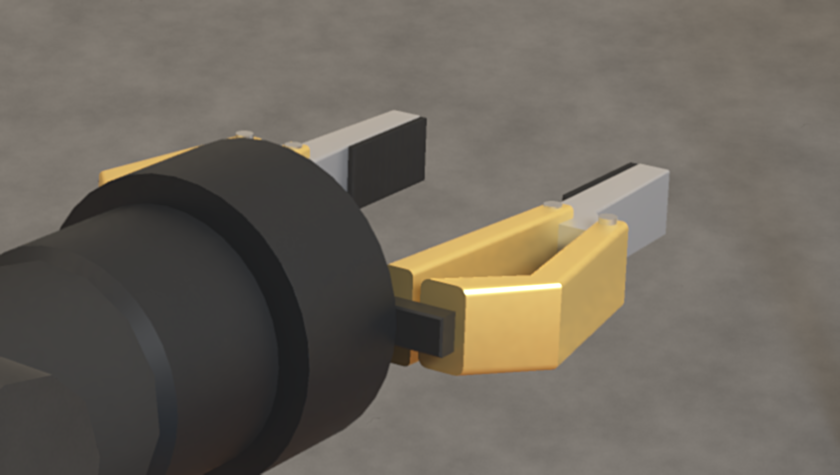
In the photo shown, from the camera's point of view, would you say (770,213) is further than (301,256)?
Yes

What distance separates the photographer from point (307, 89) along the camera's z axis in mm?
2612

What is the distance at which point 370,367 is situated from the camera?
2.311 feet

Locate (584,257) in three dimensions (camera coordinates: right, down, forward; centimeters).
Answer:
(3.8, 0.5, 72.6)

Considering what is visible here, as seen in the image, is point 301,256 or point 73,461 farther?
point 301,256

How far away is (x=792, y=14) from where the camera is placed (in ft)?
8.964

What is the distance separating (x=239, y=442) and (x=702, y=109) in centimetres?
193.8

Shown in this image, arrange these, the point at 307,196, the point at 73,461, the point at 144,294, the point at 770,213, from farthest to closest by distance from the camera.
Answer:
the point at 770,213
the point at 307,196
the point at 144,294
the point at 73,461

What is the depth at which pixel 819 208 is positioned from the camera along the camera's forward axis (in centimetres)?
247.5

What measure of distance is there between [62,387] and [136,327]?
0.170 ft

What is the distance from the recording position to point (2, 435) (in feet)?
1.920

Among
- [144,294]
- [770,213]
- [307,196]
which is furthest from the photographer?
[770,213]

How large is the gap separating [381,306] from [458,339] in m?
0.019

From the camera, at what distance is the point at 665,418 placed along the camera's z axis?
2242 mm

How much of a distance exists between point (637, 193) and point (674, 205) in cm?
169.9

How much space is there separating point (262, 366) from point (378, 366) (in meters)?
0.039

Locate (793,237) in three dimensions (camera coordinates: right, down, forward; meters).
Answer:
(0.286, 0.000, 2.440)

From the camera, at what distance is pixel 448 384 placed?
2.271 m

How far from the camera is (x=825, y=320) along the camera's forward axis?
92.41 inches

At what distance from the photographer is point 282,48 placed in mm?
2667

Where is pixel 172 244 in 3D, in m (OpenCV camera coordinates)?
(-0.052, 0.002, 0.671)

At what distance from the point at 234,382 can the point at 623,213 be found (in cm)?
14.5
